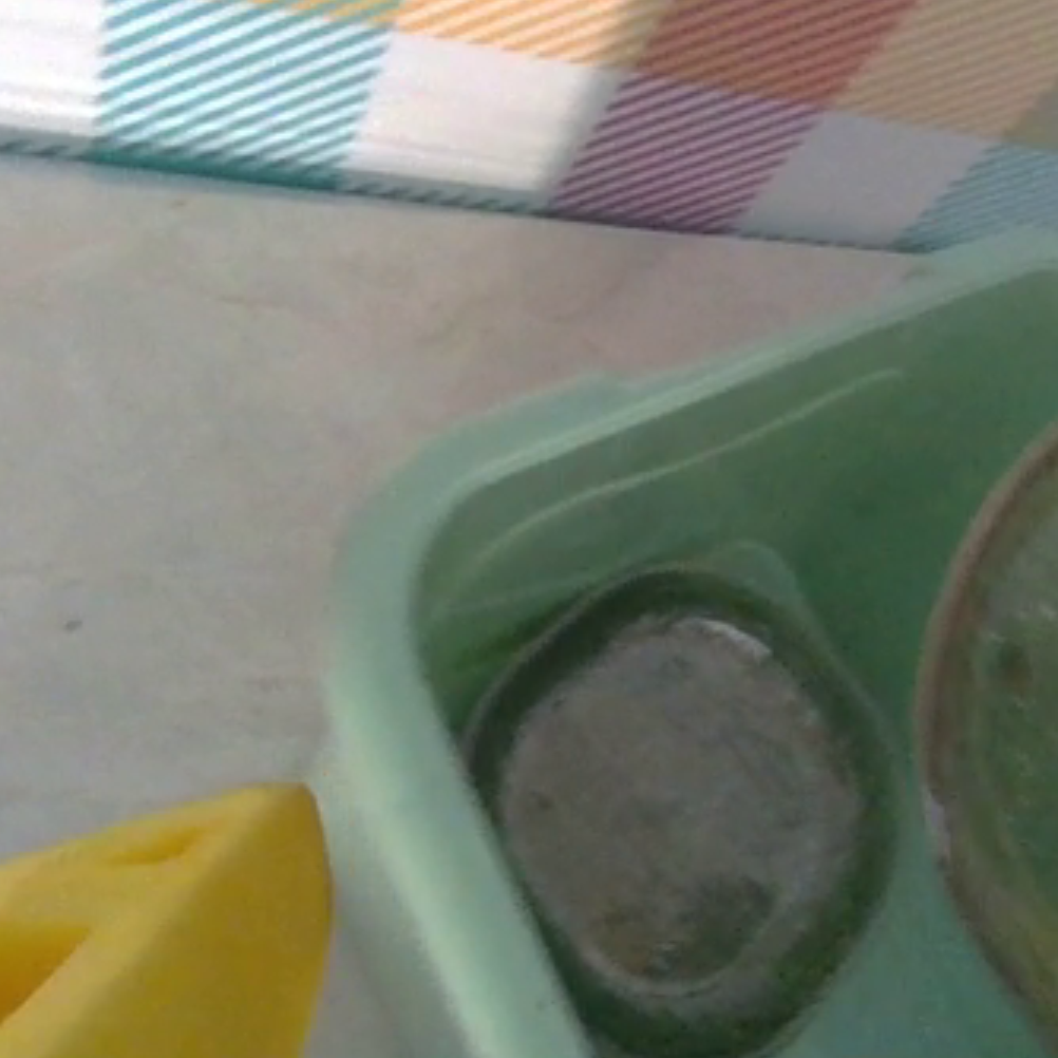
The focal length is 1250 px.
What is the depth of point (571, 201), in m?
0.529
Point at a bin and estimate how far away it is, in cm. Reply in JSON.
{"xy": [397, 657], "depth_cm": 21.6}
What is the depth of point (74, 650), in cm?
36.7
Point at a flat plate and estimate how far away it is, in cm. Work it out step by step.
Pixel: (666, 831)
Opposite edges: (594, 594), (799, 1019)
Size in the image = √((799 - 594)² + (1019 - 594)²) = 472 px
Physical size ≈ 14.6 cm
Distance from the camera = focal length × physical size / size in the image = 1250 × 14.6 / 472 = 38.7 cm
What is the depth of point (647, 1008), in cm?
37.2
